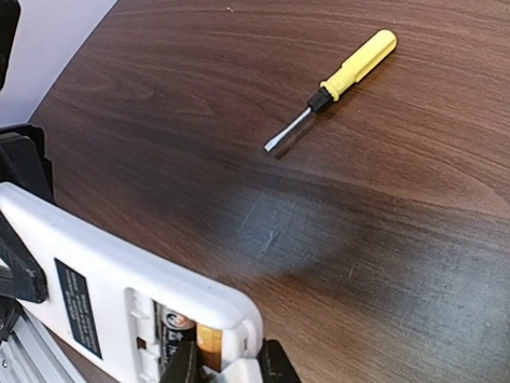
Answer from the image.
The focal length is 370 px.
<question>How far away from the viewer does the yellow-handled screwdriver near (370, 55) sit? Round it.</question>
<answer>approx. 0.27m</answer>
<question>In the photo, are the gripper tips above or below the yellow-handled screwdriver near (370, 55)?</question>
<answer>below</answer>
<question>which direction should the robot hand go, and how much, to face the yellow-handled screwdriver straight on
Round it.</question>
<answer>right by 0.12m, up by 0.06m</answer>
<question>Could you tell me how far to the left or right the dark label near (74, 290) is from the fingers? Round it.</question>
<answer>left by 0.05m</answer>
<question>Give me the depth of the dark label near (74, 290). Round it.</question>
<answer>approx. 0.10m</answer>
